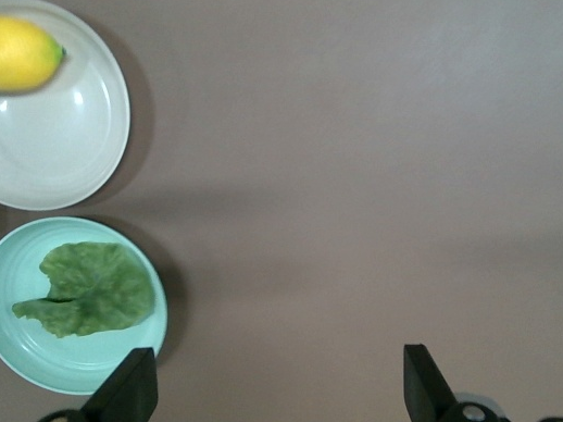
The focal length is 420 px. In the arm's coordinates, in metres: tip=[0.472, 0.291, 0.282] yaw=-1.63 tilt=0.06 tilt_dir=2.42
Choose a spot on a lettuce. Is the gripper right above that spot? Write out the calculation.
Lettuce: pixel (95, 289)
Spot straight below the gripper: (306, 210)
Offset right in the image ~ -0.225 m
Offset up in the image ~ -0.081 m
Image right, in the arm's axes = (cos(yaw), sin(yaw)) = (cos(-1.63), sin(-1.63)) = (-0.059, -0.998)
Image up, in the arm's axes = (-sin(yaw), cos(yaw)) = (0.998, -0.059)
Move = offset right * image right + offset up * image up = -0.225 * (-0.059, -0.998) + (-0.081) * (0.998, -0.059) = (-0.068, 0.229) m
New position = tip + move = (0.472, 0.291) + (-0.068, 0.229) = (0.404, 0.520) m
Length of the move = sqrt((-0.068)**2 + 0.229**2) = 0.239 m
Lined up (within 0.02 m)? 0.239 >= 0.02, so no
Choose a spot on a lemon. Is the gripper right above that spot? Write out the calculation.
Lemon: pixel (8, 52)
Spot straight below the gripper: (306, 210)
Offset right in the image ~ -0.264 m
Offset up in the image ~ 0.155 m
Image right, in the arm's axes = (cos(yaw), sin(yaw)) = (cos(-1.63), sin(-1.63)) = (-0.059, -0.998)
Image up, in the arm's axes = (-sin(yaw), cos(yaw)) = (0.998, -0.059)
Move = offset right * image right + offset up * image up = -0.264 * (-0.059, -0.998) + 0.155 * (0.998, -0.059) = (0.170, 0.254) m
New position = tip + move = (0.472, 0.291) + (0.170, 0.254) = (0.642, 0.545) m
Length of the move = sqrt(0.170**2 + 0.254**2) = 0.306 m
Lined up (within 0.02 m)? 0.306 >= 0.02, so no
